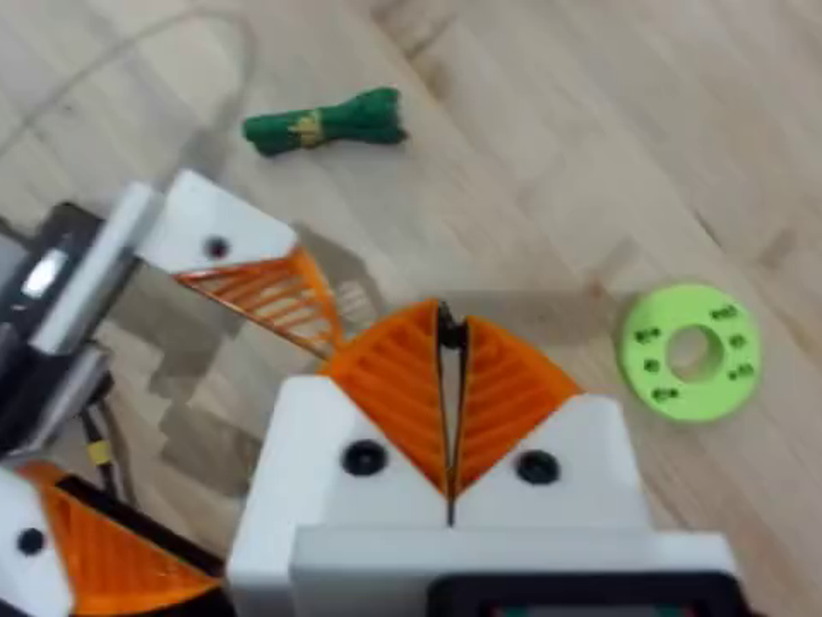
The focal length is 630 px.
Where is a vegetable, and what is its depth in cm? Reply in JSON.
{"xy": [326, 124], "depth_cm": 39.8}
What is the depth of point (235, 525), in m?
0.421
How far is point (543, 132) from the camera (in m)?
0.417
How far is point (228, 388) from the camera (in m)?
0.419
